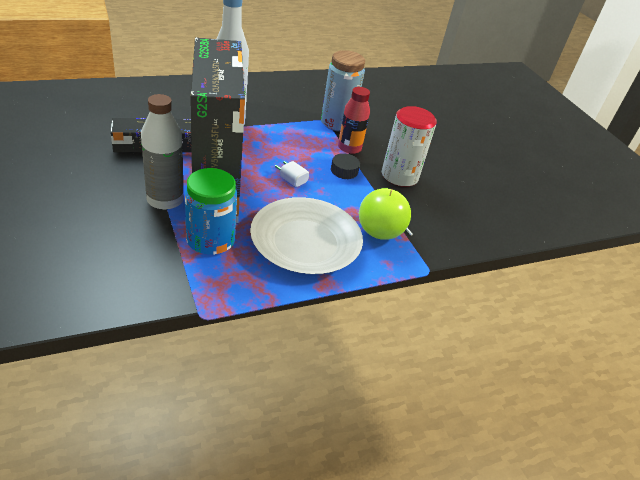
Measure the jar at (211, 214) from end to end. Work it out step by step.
Physical size ≈ 11.7 cm
Edges: (211, 168), (211, 254)
Apparent size = 254 − 168 = 86 px
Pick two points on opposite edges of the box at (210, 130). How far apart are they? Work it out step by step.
Physical size ≈ 6.4 cm
Edges: (191, 130), (242, 130)
Apparent size = 242 − 191 = 51 px
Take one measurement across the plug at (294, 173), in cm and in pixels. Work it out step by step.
Physical size ≈ 4.4 cm
Edges: (283, 166), (305, 181)
Apparent size = √((305 − 283)² + (181 − 166)²) = 27 px
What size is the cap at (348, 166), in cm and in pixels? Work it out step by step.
Physical size ≈ 4.8 cm
Edges: (331, 166), (359, 166)
Apparent size = 359 − 331 = 28 px
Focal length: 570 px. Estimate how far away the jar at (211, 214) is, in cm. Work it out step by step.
Depth = focal length × physical size / apparent size = 570 × 11.7 / 86 = 77.5 cm
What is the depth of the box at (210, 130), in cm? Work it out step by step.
Depth = focal length × physical size / apparent size = 570 × 6.4 / 51 = 71.5 cm
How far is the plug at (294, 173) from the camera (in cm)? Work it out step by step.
Depth = focal length × physical size / apparent size = 570 × 4.4 / 27 = 92.9 cm
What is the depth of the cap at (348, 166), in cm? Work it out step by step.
Depth = focal length × physical size / apparent size = 570 × 4.8 / 28 = 97.7 cm
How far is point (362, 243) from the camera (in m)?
0.82
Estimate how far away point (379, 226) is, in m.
0.82
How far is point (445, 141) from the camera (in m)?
1.10
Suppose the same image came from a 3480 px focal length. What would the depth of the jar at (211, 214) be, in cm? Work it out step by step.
Depth = focal length × physical size / apparent size = 3480 × 11.7 / 86 = 473.4 cm
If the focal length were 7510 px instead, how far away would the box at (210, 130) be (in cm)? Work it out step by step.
Depth = focal length × physical size / apparent size = 7510 × 6.4 / 51 = 942.4 cm
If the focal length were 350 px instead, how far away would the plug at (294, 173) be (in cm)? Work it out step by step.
Depth = focal length × physical size / apparent size = 350 × 4.4 / 27 = 57.0 cm
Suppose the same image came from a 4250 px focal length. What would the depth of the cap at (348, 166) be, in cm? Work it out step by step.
Depth = focal length × physical size / apparent size = 4250 × 4.8 / 28 = 728.6 cm
